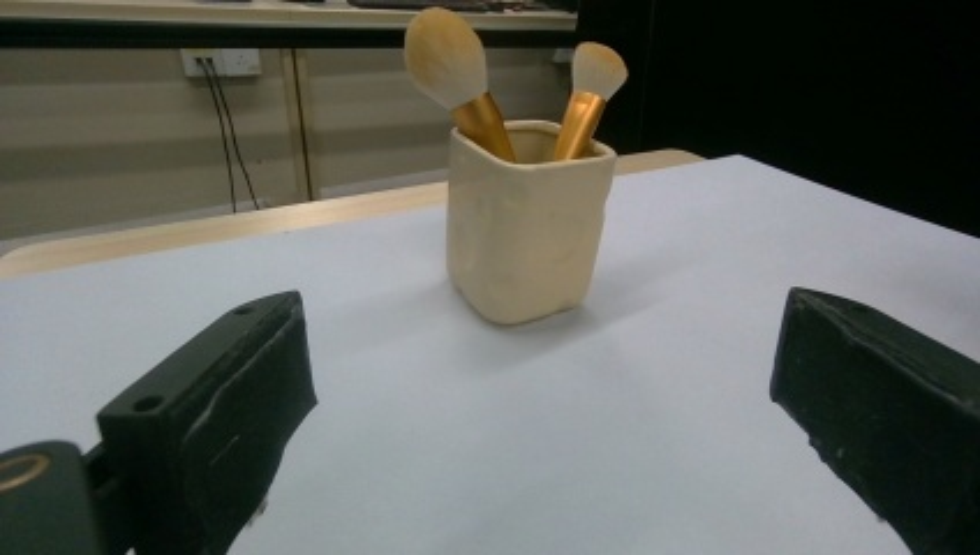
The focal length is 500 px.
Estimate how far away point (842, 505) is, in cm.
22.7
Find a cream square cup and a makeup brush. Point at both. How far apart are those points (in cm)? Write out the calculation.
Cream square cup: pixel (525, 209), depth ~ 27.2 cm
Makeup brush: pixel (444, 47), depth ~ 26.7 cm
Offset in the image plane ~ 9.6 cm
Depth offset = 27.2 - 26.7 = 0.5 cm
Distance = sqrt(offset in the image plane**2 + depth offset**2) = sqrt(9.6**2 + 0.5**2) = 9.6 cm
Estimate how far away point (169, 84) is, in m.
1.17
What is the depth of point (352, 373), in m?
0.28
